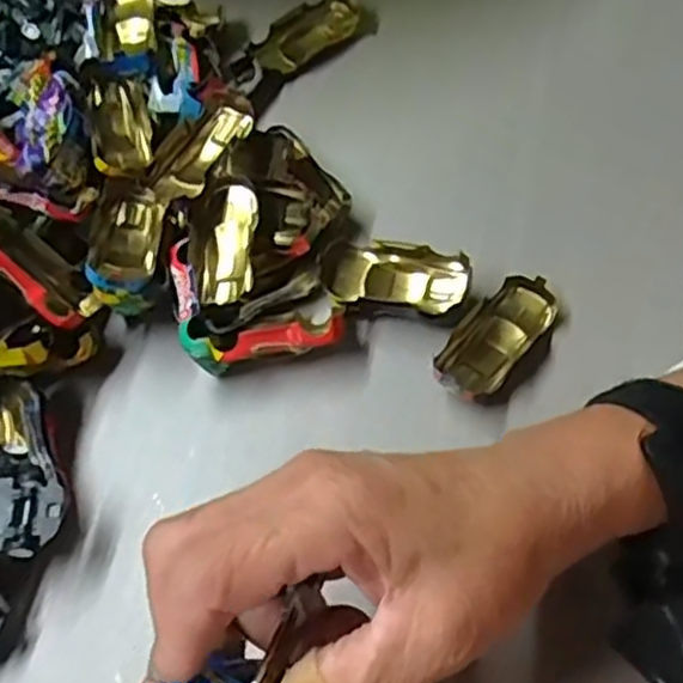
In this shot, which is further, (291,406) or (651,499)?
(291,406)

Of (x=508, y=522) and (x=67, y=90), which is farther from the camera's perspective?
(x=67, y=90)

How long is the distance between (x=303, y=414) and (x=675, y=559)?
0.520ft

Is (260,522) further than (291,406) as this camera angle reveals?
No

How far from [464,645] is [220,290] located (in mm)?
206

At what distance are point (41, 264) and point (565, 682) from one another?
10.71 inches

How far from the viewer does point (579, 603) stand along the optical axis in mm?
292

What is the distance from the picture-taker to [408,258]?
37.2 centimetres

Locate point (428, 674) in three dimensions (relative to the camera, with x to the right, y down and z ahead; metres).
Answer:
(0.023, 0.087, 0.216)

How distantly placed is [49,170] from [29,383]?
10.0 cm

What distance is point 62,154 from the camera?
0.39 meters

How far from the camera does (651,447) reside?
261mm

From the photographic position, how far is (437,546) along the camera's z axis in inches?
8.70

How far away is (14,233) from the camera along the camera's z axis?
14.31 inches

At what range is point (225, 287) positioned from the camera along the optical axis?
374 millimetres

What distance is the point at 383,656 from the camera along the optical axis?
0.707ft

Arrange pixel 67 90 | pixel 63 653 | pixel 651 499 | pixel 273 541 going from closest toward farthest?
1. pixel 273 541
2. pixel 651 499
3. pixel 63 653
4. pixel 67 90

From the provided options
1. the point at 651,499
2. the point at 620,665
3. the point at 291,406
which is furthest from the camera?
the point at 291,406

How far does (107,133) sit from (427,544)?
27.8 centimetres

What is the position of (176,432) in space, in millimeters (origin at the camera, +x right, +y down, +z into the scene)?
(-71, 39, 359)

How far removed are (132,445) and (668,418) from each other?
215mm

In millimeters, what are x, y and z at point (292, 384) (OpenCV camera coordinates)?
(-22, 19, 366)

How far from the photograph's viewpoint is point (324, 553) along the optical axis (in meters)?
0.21
